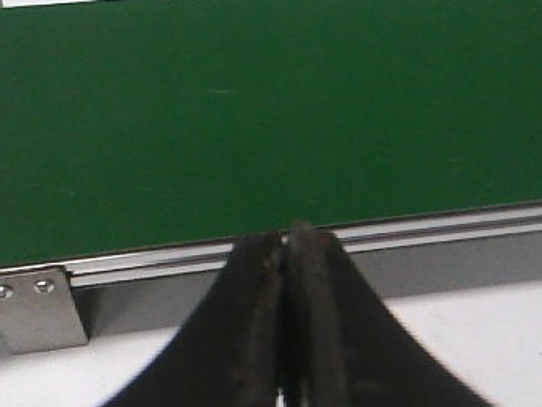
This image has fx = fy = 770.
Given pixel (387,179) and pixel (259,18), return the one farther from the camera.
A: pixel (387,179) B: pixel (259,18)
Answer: B
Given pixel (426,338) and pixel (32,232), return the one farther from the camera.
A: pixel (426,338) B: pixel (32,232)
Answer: A
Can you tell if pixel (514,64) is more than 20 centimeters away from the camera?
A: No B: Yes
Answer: B
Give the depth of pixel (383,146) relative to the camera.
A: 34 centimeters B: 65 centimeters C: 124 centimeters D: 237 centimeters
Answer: A
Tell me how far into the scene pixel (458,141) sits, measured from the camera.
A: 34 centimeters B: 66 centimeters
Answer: A
